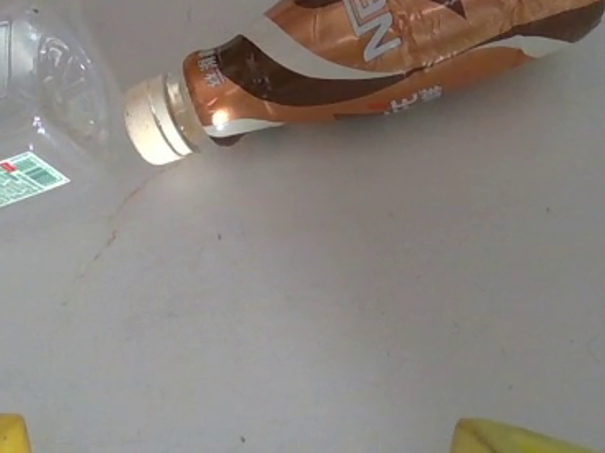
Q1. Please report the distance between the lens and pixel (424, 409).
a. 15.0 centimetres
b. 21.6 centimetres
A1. b.

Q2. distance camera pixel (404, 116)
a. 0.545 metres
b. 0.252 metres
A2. b.

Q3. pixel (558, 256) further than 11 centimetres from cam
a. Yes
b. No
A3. a.

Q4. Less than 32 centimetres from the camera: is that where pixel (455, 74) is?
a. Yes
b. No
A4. a.

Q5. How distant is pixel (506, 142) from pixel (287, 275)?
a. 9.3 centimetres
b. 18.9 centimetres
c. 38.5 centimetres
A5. a.

